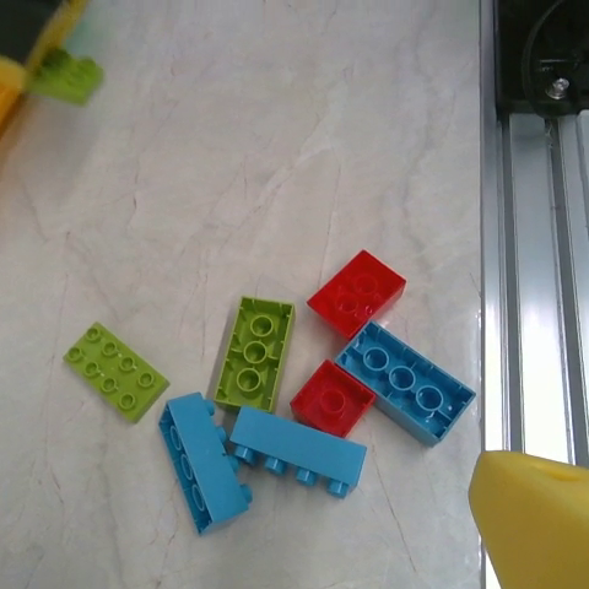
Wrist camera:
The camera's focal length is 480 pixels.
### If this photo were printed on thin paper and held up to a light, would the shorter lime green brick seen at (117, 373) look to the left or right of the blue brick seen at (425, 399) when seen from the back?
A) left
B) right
B

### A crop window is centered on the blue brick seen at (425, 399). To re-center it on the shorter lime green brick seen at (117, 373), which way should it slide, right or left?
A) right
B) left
B

